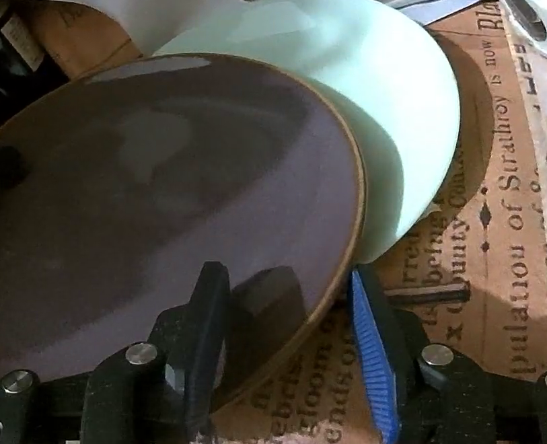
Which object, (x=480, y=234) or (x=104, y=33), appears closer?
(x=480, y=234)

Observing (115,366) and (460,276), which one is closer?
(115,366)

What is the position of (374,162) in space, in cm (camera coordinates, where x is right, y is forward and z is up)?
(4.2, 16.7, 2.4)

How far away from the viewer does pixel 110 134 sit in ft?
0.657

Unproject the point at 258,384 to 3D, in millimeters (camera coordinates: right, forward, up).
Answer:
(-4, 108, -45)

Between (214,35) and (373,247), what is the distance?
170mm

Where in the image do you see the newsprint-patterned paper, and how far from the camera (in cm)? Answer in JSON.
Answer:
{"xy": [492, 214], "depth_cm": 14.4}

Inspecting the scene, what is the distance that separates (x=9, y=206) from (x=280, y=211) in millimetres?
135

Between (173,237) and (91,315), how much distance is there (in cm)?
4.5

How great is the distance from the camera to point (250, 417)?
13.0 centimetres

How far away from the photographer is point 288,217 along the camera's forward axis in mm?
148

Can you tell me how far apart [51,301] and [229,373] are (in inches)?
3.38

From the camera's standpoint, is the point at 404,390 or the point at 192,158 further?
the point at 192,158

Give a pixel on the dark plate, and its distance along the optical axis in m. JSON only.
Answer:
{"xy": [142, 214], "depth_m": 0.172}

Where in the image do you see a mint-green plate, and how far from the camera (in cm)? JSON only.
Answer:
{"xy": [384, 107], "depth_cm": 18.2}

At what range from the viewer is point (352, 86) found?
0.644ft

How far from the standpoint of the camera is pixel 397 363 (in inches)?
3.07

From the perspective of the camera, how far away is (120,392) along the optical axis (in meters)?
0.069

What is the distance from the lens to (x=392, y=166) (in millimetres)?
162

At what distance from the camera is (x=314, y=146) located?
0.526ft
